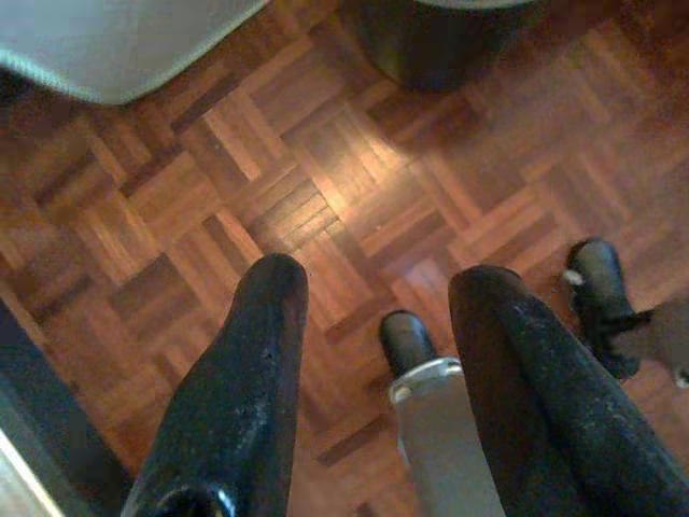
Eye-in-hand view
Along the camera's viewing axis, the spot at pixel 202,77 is 0.710 m out.
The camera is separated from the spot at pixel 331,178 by 0.697 m.
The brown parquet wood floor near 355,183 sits 0.693 m from the camera.
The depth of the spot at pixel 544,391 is 0.062 m.
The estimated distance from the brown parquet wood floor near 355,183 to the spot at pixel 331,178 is 0.040 m.
